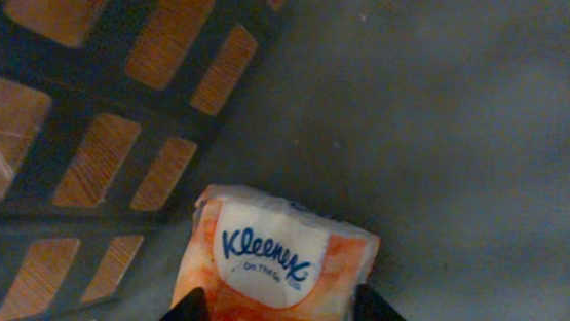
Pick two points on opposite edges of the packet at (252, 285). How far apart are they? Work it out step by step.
Real size ≈ 4.8 cm
Edges: (181, 265), (349, 312)
Apparent size = √((349 - 181)² + (312 - 265)²) = 174 px
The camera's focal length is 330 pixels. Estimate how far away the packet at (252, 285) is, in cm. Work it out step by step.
Distance from the camera = focal length · real size / apparent size = 330 · 4.8 / 174 = 9.1 cm
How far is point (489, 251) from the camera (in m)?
0.10
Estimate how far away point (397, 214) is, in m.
0.10
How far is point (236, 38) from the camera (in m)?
0.10
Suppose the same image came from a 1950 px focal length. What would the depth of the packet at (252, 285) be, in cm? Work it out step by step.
Distance from the camera = focal length · real size / apparent size = 1950 · 4.8 / 174 = 53.8 cm
